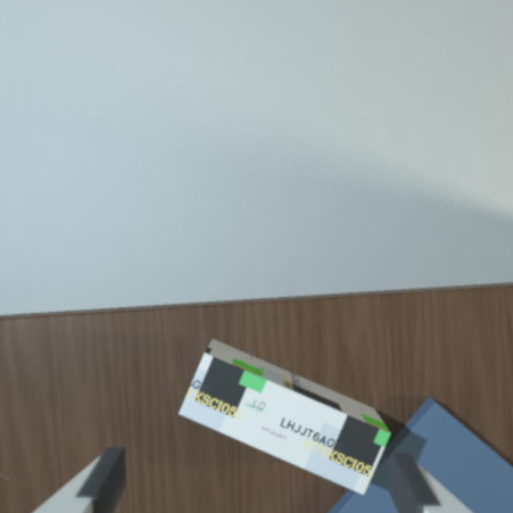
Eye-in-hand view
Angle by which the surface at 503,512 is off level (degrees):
0
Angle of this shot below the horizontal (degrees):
89
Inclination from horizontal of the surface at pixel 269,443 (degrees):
0
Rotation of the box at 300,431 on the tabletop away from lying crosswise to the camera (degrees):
23
